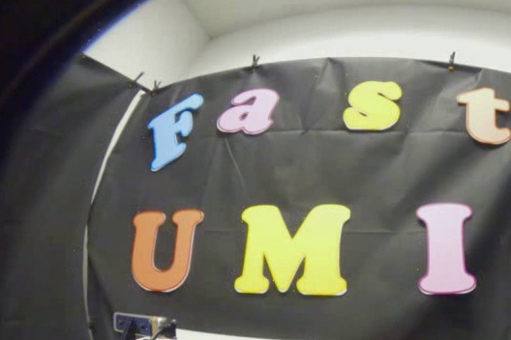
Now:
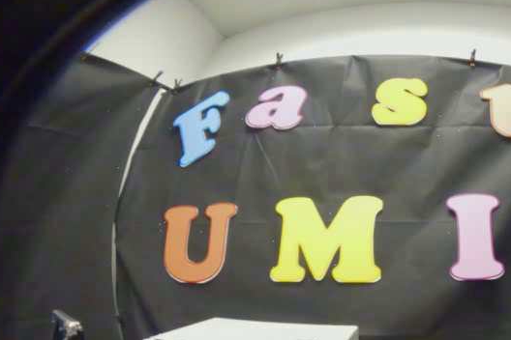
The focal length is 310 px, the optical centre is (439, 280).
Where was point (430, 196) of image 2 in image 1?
[400, 205]
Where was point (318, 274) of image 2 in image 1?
[283, 286]
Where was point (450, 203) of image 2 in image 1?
[420, 213]
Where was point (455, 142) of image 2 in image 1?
[428, 148]
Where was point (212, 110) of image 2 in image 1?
[185, 113]
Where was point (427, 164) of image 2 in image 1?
[398, 171]
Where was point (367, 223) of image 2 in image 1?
[333, 233]
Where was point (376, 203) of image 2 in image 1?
[344, 212]
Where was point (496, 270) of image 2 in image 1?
[468, 284]
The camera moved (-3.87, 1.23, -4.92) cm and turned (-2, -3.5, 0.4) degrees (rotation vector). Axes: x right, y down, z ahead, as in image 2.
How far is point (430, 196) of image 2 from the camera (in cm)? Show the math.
Match in image 1: (400, 205)
Lens distortion: too large to triangulate
Depth by eye ≈ 94.7 cm
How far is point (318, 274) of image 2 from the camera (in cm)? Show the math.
Match in image 1: (283, 286)
Lens distortion: too large to triangulate
Depth by eye ≈ 91.1 cm
